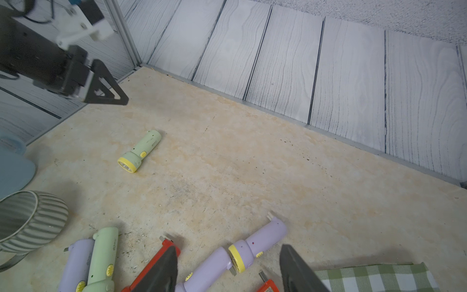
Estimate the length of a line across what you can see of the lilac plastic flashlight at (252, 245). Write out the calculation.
Physical size ≈ 11.9 cm
Edge pixels: (232, 262), (282, 222)
Size in the image = √((282 - 232)² + (262 - 222)²) = 64 px
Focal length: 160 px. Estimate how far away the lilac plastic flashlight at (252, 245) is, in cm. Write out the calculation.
Distance from the camera = focal length · physical size / size in the image = 160 · 11.9 / 64 = 29.8 cm
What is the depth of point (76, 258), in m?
0.294
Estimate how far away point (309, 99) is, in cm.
47.1
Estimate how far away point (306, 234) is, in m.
0.345
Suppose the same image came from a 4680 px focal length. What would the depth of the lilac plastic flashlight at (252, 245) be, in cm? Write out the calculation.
Distance from the camera = focal length · physical size / size in the image = 4680 · 11.9 / 64 = 870.2 cm
